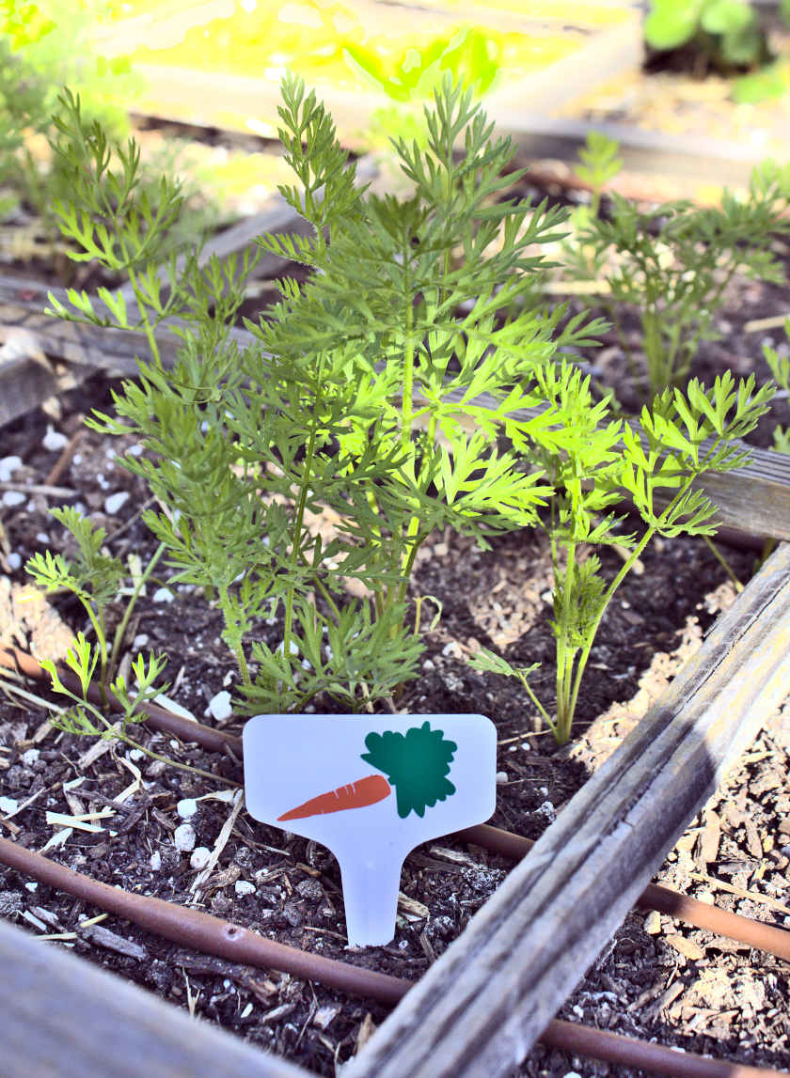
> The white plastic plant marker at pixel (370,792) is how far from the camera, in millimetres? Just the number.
408
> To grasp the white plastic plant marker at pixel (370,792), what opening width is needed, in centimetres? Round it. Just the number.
7
